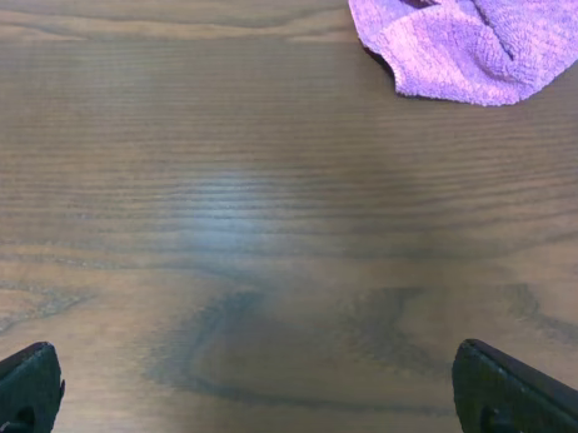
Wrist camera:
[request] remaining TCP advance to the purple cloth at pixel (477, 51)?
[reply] 20.2 centimetres.
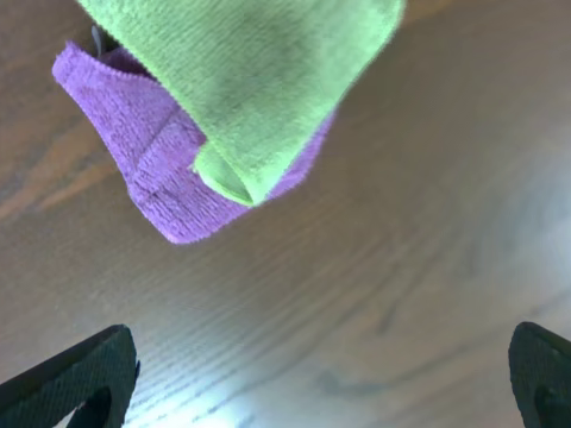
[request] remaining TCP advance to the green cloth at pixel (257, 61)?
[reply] 13.6 centimetres.
